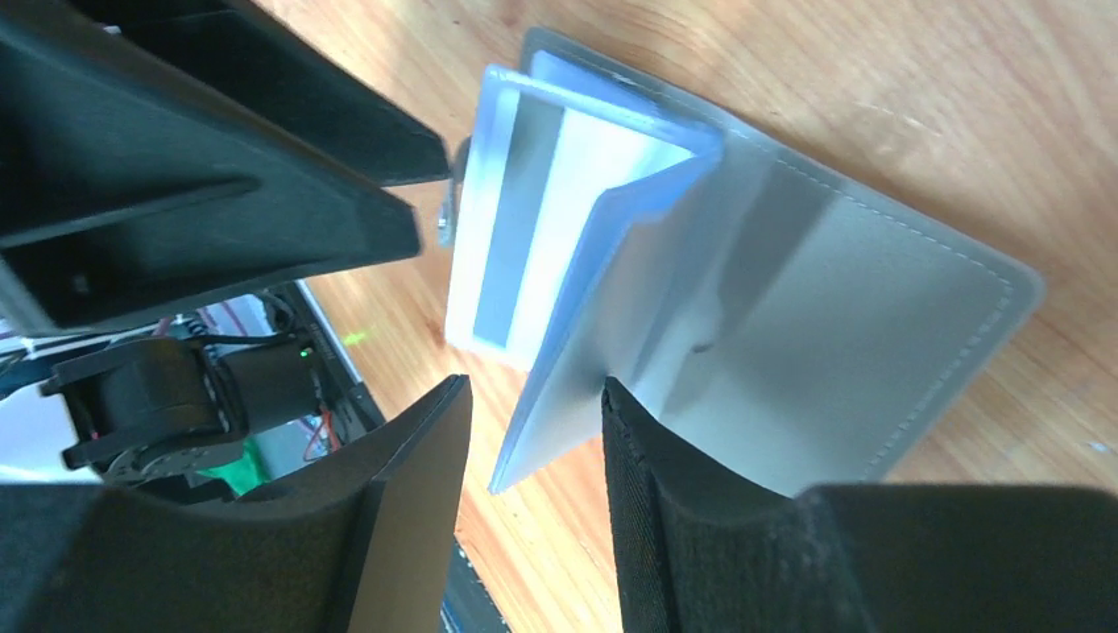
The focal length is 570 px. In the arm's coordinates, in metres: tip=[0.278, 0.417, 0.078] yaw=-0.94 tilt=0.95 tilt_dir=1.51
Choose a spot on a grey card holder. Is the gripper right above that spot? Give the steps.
Grey card holder: at (774, 335)
Going straight down, the gripper lands at: (659, 337)
Gap right in the picture ≈ 0.038 m
Gap up in the picture ≈ 0.011 m
Picture right, in the arm's axes = (cos(yaw), sin(yaw)) = (cos(-0.94), sin(-0.94)) = (0.590, -0.808)
Picture up, in the arm's axes = (-sin(yaw), cos(yaw)) = (0.808, 0.590)
Move = gap right × picture right + gap up × picture up = 0.038 × (0.590, -0.808) + 0.011 × (0.808, 0.590) = (0.031, -0.024) m
Target = tip + move = (0.278, 0.417) + (0.031, -0.024) = (0.309, 0.393) m
Distance to move = √(0.031² + (-0.024)²) = 0.039 m
Lined up (within 0.02 m)? 0.039 ≥ 0.02, so no
